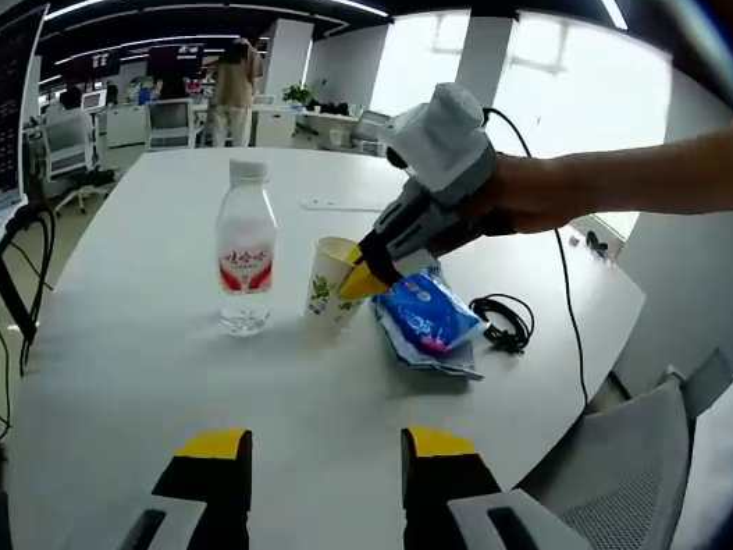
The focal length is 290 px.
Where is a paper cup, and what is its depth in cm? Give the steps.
Location: (328, 312)
Opposite edges: (331, 331), (342, 238)
Apparent span = sqrt((342 - 331)^2 + (331 - 238)^2) = 94 px
True span ≈ 9.6 cm
Distance = focal length * true span / apparent span = 290 * 9.6 / 94 = 29.6 cm
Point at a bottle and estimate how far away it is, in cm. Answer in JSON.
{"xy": [245, 220], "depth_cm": 22.0}
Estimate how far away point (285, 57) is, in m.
4.231
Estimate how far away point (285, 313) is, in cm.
33.5
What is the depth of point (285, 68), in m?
4.383
